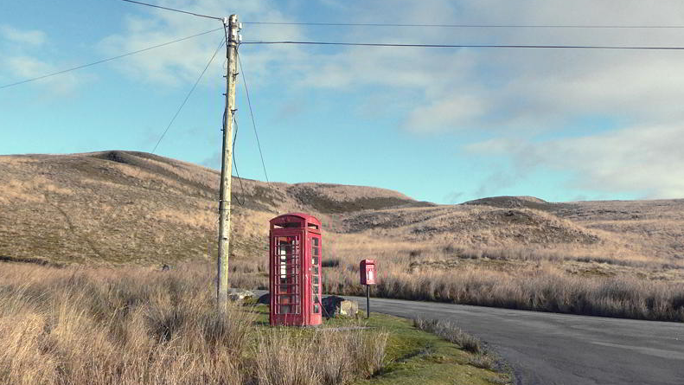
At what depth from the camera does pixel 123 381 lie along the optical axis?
5583 mm

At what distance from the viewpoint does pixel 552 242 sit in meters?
62.9

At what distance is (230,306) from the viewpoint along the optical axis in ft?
35.6

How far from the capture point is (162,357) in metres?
6.30

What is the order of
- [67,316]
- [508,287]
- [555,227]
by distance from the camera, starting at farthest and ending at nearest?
[555,227] > [508,287] > [67,316]

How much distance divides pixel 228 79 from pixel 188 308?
512 cm

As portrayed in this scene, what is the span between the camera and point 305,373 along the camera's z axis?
6.81 metres

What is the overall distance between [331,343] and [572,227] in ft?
216

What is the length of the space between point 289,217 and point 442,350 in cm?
497

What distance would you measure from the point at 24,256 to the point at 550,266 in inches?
1173

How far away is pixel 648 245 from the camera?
5995 centimetres

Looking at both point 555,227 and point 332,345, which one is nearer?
point 332,345

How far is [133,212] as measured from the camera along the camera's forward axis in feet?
174

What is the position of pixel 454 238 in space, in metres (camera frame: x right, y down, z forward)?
(12.85, 5.25, 65.89)

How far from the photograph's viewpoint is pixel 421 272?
3277 centimetres

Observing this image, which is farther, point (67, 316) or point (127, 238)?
point (127, 238)

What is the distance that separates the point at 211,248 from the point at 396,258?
1714 cm

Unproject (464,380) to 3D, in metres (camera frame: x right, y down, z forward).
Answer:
(1.75, 2.67, 8.16)

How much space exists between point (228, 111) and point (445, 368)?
6.93 m

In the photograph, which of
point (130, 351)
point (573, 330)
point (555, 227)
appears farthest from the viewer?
point (555, 227)

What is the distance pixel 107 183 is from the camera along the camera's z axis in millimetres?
64644

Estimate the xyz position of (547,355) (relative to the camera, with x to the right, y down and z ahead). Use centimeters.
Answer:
(396, 313, 1096)

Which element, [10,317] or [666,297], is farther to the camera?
[666,297]
